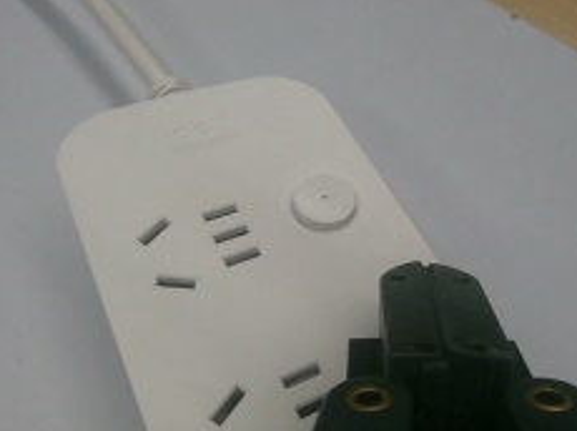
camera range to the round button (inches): 5
